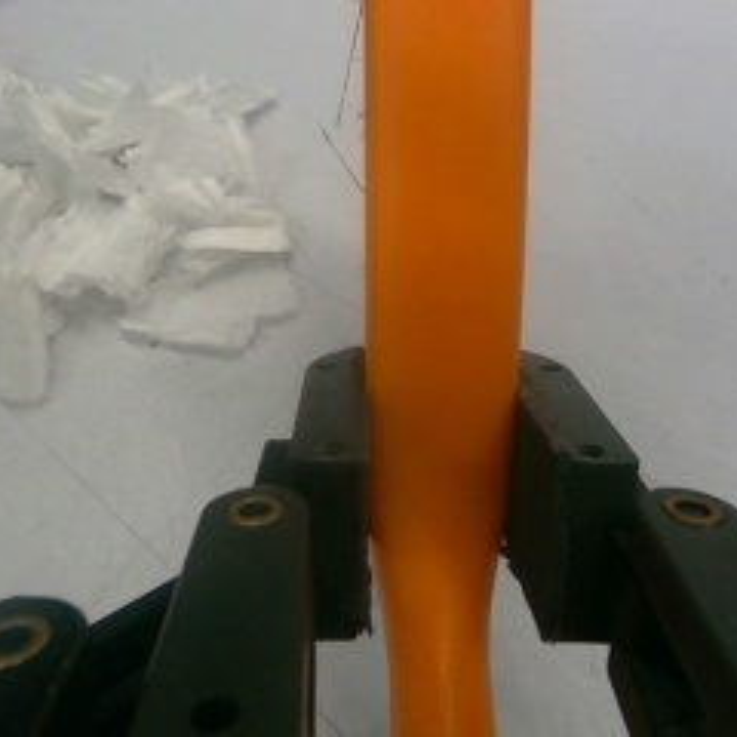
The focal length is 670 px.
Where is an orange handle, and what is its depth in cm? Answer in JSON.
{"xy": [446, 308], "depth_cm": 8.6}
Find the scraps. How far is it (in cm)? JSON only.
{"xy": [99, 256], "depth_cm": 23.1}
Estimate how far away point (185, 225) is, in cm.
24.1
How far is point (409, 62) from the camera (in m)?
0.081
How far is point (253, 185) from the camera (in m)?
0.246
